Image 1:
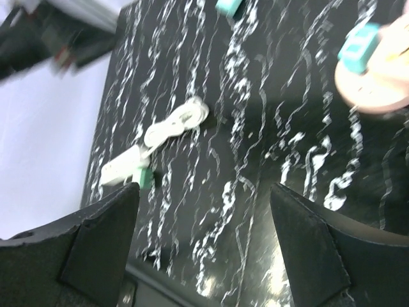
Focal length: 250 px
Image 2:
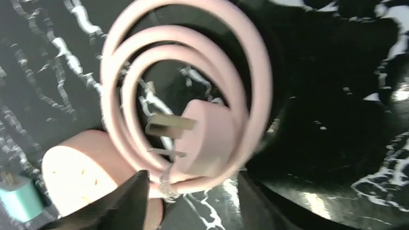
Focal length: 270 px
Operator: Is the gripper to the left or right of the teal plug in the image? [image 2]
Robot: right
